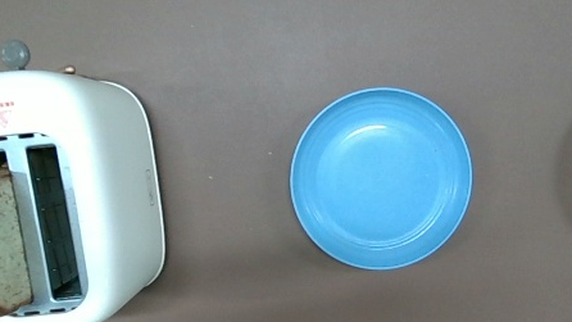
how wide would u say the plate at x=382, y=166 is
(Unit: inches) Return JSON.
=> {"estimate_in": 7.8}
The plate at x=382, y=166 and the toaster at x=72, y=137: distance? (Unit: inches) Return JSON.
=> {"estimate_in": 12.5}
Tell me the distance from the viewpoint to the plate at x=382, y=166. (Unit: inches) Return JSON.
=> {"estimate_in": 21.9}
